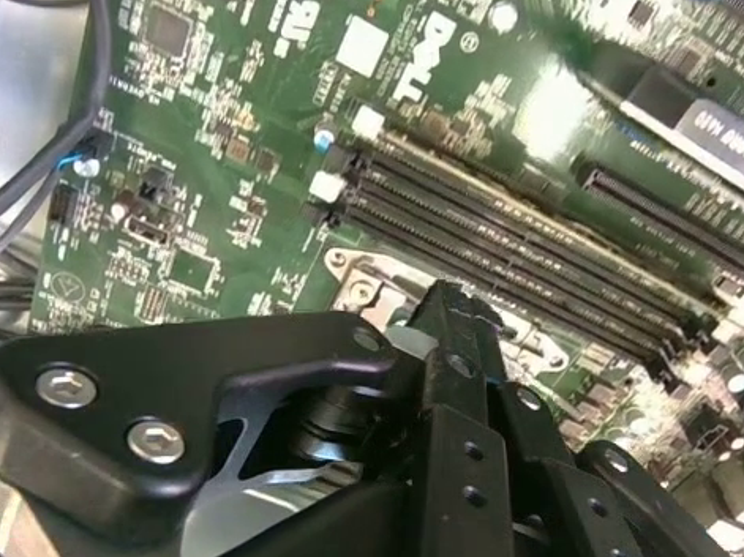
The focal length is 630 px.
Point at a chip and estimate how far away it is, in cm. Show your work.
Pixel: (169, 29)
Opposite edges: (146, 22), (188, 41)
Size in the image = √((188 − 146)² + (41 − 22)²) = 46 px
Real size ≈ 1.3 cm
Depth = focal length × real size ÷ size in the image = 630 × 1.3 ÷ 46 = 17.8 cm
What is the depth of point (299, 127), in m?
0.198
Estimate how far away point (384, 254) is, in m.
0.223
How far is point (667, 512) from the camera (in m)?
0.107
